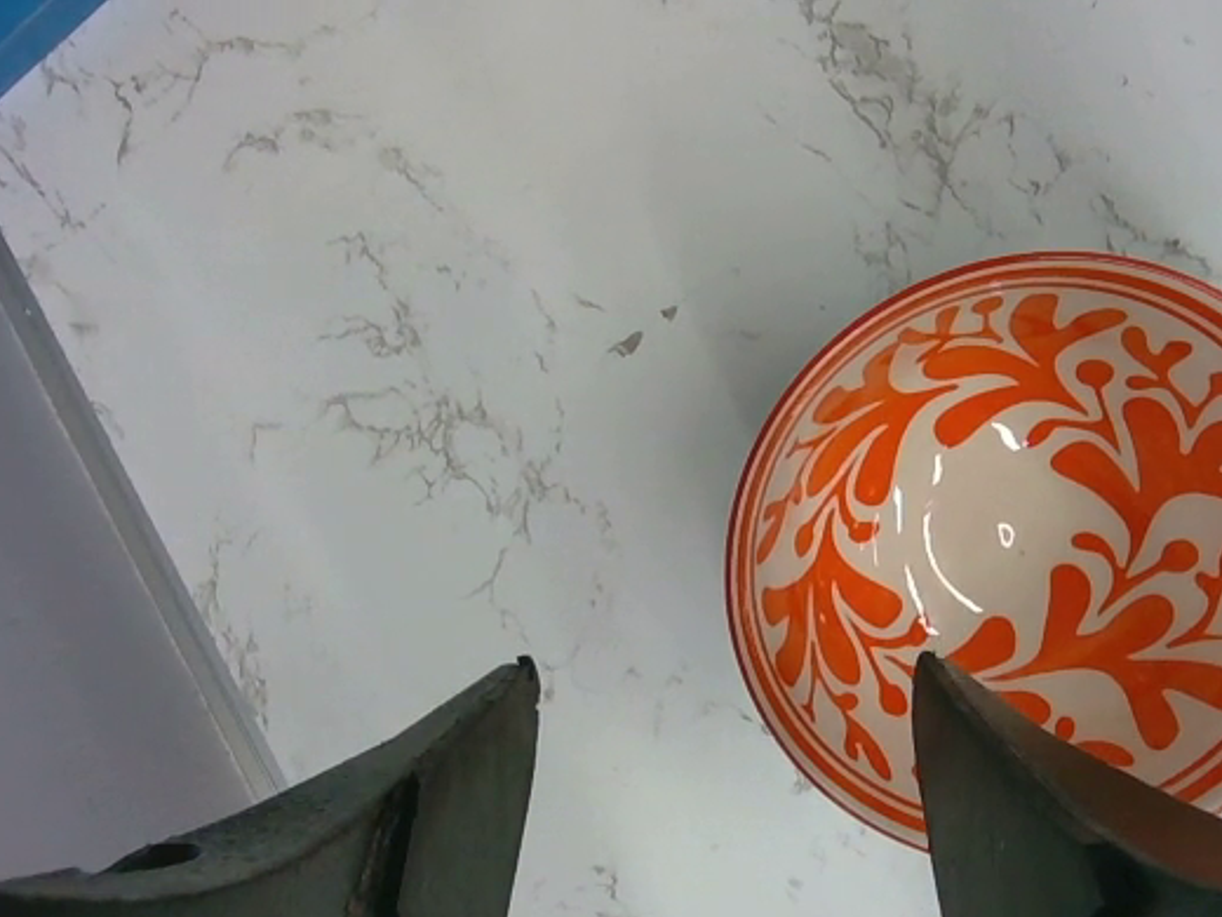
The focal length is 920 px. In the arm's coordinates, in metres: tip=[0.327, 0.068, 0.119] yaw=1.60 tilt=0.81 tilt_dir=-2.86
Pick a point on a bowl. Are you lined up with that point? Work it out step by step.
Bowl: at (1061, 473)
Where the gripper would land if lowered straight down: (765, 645)
Offset right in the image ≈ 0.057 m
Offset up in the image ≈ 0.031 m
Image right, in the arm's axes = (cos(yaw), sin(yaw)) = (cos(1.60), sin(1.60)) = (-0.029, 1.000)
Image up, in the arm's axes = (-sin(yaw), cos(yaw)) = (-1.000, -0.029)
Move = offset right × image right + offset up × image up = 0.057 × (-0.029, 1.000) + 0.031 × (-1.000, -0.029) = (-0.033, 0.056) m
Target = tip + move = (0.327, 0.068) + (-0.033, 0.056) = (0.294, 0.124) m
Length of the move = √((-0.033)² + 0.056²) = 0.065 m
Lined up (within 0.02 m)? 0.065 ≥ 0.02, so no
